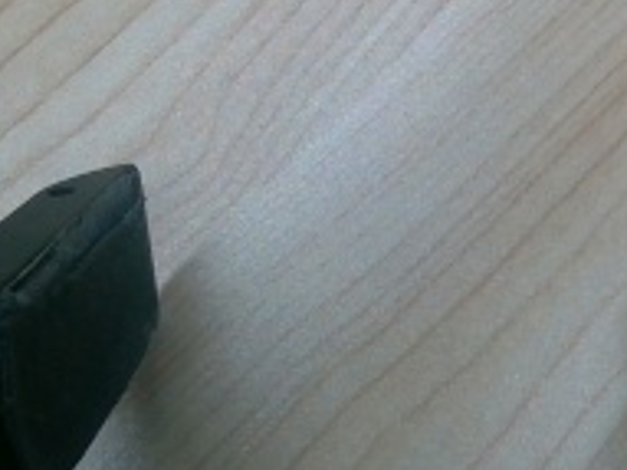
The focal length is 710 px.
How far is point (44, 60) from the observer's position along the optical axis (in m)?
0.12

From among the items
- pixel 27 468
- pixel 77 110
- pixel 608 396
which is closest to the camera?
pixel 27 468

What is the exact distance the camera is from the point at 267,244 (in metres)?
0.10

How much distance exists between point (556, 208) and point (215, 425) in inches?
2.22

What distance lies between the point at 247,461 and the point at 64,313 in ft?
0.11

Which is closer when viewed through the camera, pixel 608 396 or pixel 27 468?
pixel 27 468

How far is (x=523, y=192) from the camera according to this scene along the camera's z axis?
0.10 m

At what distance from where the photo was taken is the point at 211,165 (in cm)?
11.0

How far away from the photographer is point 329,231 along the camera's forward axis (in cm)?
10.4

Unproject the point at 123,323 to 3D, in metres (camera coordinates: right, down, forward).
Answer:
(-0.021, 0.010, 0.084)

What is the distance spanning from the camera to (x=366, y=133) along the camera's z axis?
0.11 metres

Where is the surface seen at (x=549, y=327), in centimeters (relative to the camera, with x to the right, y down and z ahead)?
(3.3, 1.3, 9.5)

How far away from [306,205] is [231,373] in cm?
2.6

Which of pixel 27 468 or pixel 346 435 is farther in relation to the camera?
pixel 346 435

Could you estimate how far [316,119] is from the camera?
111mm

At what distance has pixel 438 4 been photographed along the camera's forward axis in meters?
0.12

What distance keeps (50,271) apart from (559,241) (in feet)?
0.22

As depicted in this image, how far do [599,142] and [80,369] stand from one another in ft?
0.26

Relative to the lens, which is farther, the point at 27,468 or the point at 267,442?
the point at 267,442

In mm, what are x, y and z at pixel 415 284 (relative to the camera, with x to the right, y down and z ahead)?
(15, 7, 99)

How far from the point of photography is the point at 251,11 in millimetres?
121

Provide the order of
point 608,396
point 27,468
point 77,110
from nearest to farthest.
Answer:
point 27,468 → point 608,396 → point 77,110
